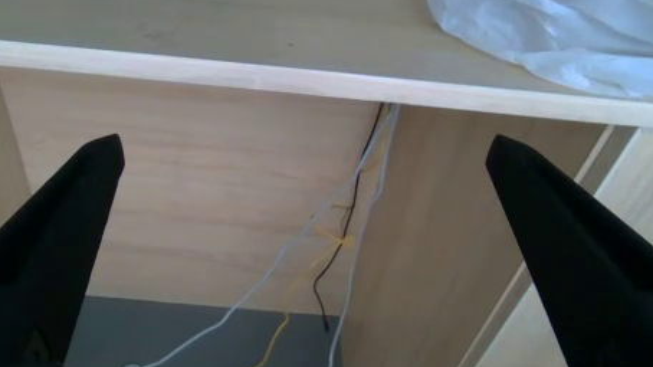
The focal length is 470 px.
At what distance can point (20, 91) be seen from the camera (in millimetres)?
756

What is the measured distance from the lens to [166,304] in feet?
3.650

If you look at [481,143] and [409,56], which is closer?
[409,56]

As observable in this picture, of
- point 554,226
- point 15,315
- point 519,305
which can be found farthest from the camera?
point 519,305

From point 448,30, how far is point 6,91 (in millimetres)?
755

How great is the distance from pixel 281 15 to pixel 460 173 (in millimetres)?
309

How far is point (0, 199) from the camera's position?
2.607ft

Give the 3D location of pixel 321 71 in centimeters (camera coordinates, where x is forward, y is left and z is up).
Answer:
(31.1, 0.5, 7.3)

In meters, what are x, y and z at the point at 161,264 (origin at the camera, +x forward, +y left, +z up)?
(1.054, 0.384, -0.190)

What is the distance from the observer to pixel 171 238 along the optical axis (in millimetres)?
1003

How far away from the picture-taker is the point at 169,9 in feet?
1.157

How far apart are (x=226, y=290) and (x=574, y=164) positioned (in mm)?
890

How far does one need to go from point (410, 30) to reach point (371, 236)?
57.8cm

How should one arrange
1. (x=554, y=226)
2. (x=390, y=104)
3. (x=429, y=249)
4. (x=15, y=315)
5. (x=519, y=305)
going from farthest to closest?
(x=390, y=104) > (x=429, y=249) > (x=519, y=305) > (x=554, y=226) > (x=15, y=315)

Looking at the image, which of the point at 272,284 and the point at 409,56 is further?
the point at 272,284

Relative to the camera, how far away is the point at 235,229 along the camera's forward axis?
991 mm

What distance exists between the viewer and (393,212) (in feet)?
2.631

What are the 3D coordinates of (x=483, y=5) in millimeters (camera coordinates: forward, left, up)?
(346, -111, 127)

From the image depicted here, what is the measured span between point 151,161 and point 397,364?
56.0 centimetres

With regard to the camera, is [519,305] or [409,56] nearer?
[409,56]

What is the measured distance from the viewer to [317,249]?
1.021 m

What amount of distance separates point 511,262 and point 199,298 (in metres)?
0.858

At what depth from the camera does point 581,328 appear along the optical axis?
97 mm
